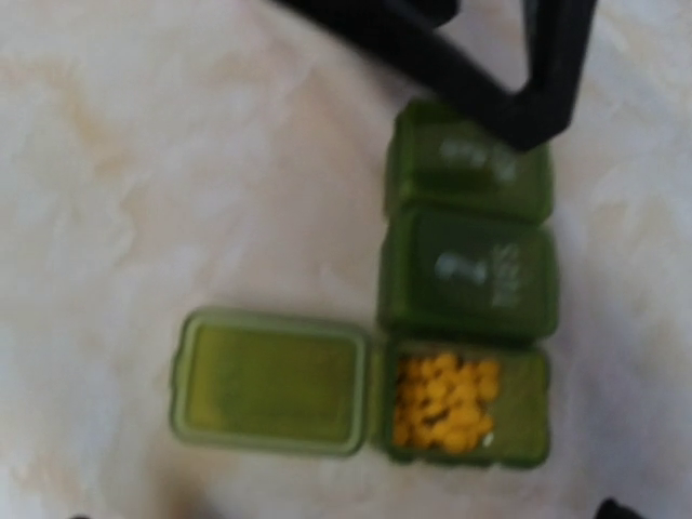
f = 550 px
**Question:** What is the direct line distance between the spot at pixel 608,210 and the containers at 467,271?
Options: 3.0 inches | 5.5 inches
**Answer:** 3.0 inches

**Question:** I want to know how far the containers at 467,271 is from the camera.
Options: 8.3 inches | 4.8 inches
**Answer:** 4.8 inches

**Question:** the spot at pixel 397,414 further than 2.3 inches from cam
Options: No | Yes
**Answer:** Yes

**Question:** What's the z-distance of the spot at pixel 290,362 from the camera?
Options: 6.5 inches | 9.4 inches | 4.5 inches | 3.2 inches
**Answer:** 4.5 inches

